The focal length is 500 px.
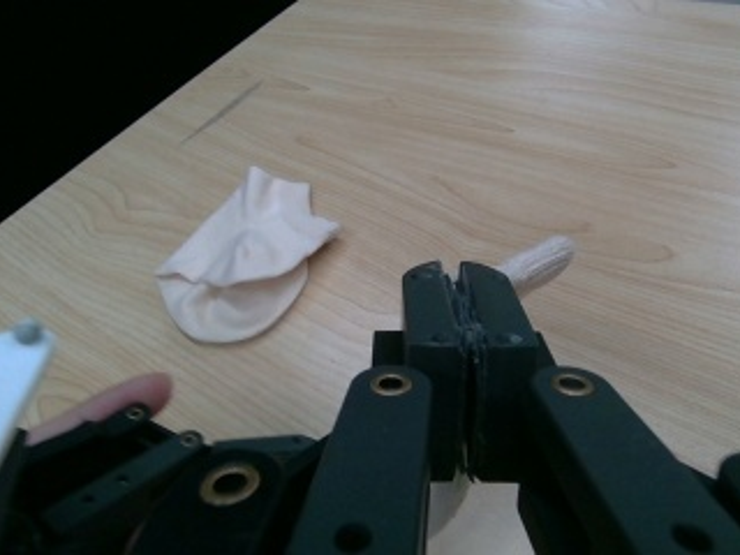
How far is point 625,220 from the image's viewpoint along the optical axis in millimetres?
250

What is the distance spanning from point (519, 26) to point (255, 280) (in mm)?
294

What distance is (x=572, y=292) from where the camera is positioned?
233 millimetres

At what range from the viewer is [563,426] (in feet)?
0.200

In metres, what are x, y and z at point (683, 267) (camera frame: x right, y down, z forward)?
(0.148, -0.005, 0.225)

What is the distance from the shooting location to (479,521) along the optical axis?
0.184 m

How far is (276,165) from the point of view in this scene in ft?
1.157

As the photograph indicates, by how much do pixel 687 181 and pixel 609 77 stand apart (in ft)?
0.354

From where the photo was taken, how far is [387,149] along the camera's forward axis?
33.4 cm

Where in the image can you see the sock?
(539,262)

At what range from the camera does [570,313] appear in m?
0.227

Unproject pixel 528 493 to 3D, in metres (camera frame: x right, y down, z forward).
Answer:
(0.023, 0.032, 0.072)

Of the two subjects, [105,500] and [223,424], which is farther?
[223,424]

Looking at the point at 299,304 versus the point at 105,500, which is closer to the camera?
the point at 105,500

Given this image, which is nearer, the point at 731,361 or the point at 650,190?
the point at 731,361

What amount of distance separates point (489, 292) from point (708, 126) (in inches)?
10.66

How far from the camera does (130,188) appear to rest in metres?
0.378

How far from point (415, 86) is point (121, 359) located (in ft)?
0.873
